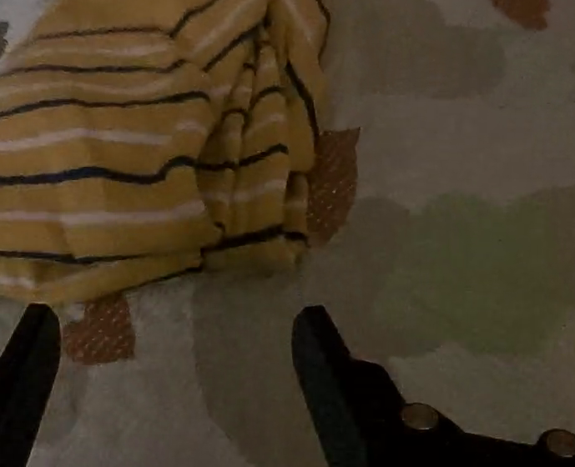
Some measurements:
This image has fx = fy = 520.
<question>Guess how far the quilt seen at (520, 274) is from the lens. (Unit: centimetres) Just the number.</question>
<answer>23.3</answer>
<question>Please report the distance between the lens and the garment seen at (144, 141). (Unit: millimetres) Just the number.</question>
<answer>231</answer>
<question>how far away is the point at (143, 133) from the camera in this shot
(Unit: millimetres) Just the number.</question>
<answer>233</answer>
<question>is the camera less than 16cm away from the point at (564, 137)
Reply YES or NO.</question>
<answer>NO</answer>
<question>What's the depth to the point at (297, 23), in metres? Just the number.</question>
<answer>0.307</answer>
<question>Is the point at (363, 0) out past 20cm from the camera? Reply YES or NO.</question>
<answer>YES</answer>
